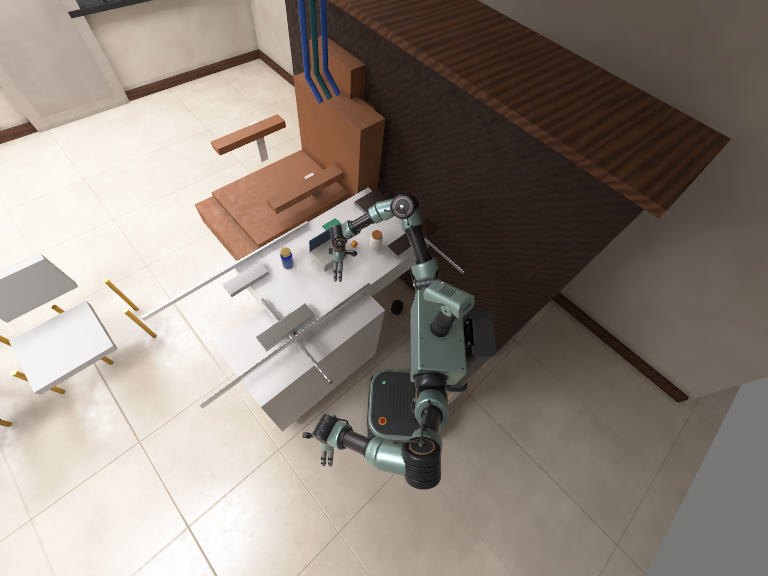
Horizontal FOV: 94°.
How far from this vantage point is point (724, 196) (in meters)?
1.842

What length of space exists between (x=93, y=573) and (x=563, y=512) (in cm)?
268.8

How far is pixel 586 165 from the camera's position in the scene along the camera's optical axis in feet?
4.292

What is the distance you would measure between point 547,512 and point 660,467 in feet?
2.973

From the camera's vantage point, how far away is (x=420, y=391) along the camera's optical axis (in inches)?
47.63

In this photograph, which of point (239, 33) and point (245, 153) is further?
point (239, 33)

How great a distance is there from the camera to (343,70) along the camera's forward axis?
76.30 inches

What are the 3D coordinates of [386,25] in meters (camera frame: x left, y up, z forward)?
(-0.011, 1.199, 1.645)

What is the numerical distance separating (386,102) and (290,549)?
255.6 cm

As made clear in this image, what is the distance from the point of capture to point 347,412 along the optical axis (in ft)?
8.008

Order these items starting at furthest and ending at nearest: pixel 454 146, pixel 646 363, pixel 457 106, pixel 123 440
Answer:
pixel 646 363
pixel 123 440
pixel 454 146
pixel 457 106

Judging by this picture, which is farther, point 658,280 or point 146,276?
point 146,276

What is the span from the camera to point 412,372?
1.314 m

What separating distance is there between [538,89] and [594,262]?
1559 mm

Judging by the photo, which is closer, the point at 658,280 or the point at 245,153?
the point at 658,280

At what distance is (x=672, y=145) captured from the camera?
138.7 centimetres

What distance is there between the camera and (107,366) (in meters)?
2.439

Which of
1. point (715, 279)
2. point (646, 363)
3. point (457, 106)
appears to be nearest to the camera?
point (457, 106)

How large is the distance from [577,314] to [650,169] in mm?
1885

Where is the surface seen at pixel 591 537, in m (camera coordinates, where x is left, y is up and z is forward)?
(-1.273, -1.530, 2.209)

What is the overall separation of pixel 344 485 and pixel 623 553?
1.740 meters

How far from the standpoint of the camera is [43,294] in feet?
6.881

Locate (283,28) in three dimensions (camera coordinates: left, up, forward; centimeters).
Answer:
(106.6, 275.3, 382.1)
